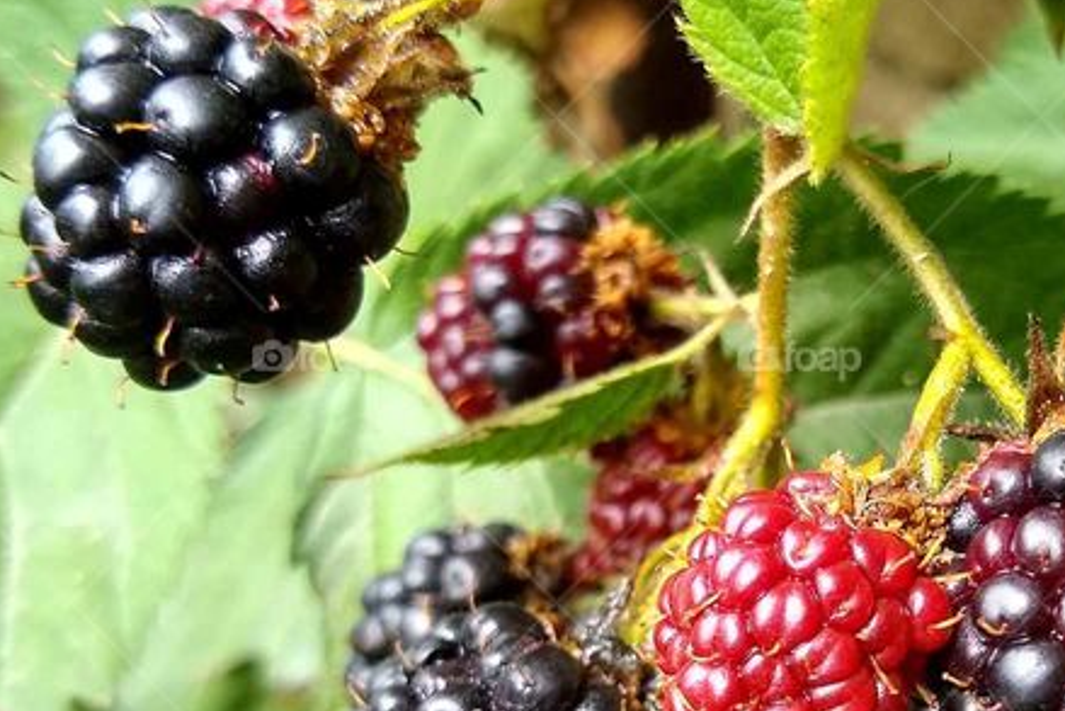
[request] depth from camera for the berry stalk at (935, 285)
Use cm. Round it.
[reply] Around 11cm.
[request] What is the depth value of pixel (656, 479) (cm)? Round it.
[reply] Roughly 12cm.
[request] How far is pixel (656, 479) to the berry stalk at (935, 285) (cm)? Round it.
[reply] Around 2cm, point to point.
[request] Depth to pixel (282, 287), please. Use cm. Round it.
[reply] Its depth is about 11cm.
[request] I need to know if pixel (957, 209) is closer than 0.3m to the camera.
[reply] Yep.
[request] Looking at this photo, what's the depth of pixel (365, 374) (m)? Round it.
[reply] Pixel (365, 374) sits about 0.17m away.
